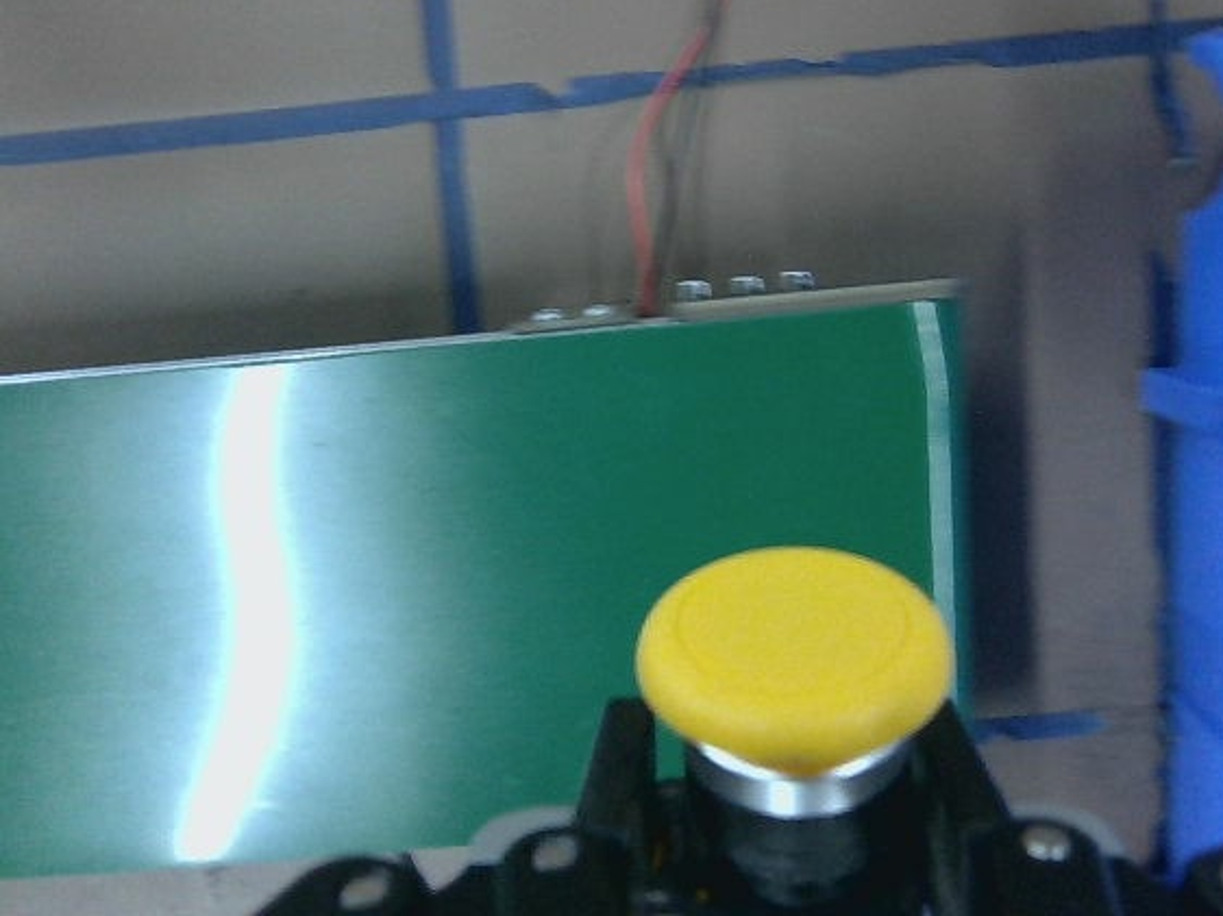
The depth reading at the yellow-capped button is 5.0 inches.
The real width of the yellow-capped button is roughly 1.5 inches.
